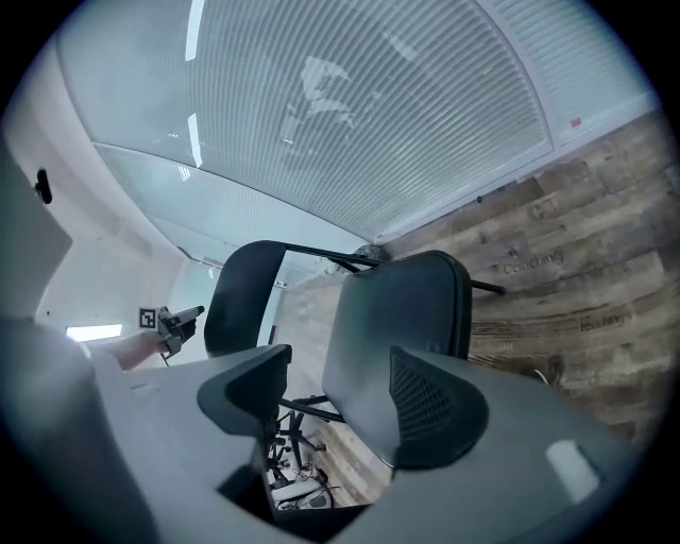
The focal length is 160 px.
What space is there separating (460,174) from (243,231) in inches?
62.14

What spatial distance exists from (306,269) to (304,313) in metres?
0.733

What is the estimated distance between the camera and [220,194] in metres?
0.867

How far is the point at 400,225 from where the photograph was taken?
3.016ft

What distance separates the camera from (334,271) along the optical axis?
67.77 inches

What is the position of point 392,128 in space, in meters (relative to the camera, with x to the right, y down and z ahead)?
(0.185, -0.498, 0.434)

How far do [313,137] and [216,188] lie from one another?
753 mm

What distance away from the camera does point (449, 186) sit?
0.589 meters

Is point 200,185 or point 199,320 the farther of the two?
point 199,320

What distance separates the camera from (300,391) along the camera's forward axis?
5.549 ft

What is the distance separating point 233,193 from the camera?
0.856m

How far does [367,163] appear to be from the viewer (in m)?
0.592

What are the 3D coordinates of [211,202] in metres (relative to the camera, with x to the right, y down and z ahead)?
(-0.941, -0.504, 0.946)

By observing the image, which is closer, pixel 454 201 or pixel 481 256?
pixel 481 256

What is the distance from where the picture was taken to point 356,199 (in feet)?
2.623

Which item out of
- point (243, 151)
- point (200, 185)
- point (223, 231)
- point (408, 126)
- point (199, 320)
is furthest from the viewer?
point (199, 320)

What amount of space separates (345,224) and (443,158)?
0.661 metres
